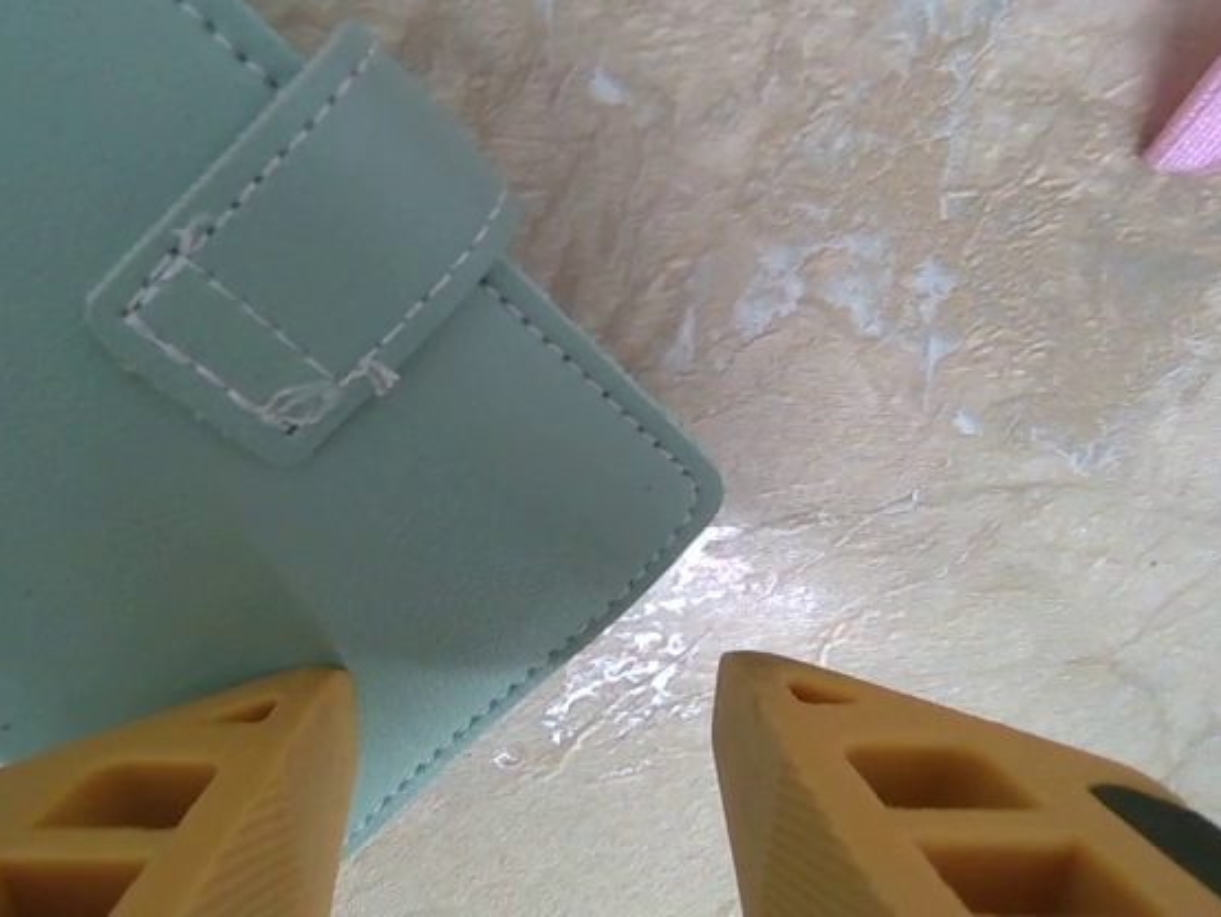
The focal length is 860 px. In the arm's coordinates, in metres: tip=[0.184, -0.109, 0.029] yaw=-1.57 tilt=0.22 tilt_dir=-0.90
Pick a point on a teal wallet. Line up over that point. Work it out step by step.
Teal wallet: at (150, 300)
Where the gripper would land: (520, 687)
Offset right in the picture ≈ -0.032 m
Offset up in the picture ≈ 0.047 m
Picture right, in the arm's axes = (cos(yaw), sin(yaw)) = (cos(-1.57), sin(-1.57)) = (0.001, -1.000)
Picture up, in the arm's axes = (-sin(yaw), cos(yaw)) = (1.000, 0.001)
Move = offset right × picture right + offset up × picture up = -0.032 × (0.001, -1.000) + 0.047 × (1.000, 0.001) = (0.047, 0.032) m
New position = tip + move = (0.184, -0.109) + (0.047, 0.032) = (0.231, -0.077) m
Distance to move = √(0.047² + 0.032²) = 0.057 m
Lined up already (within 0.02 m)? 0.057 ≥ 0.02, so no
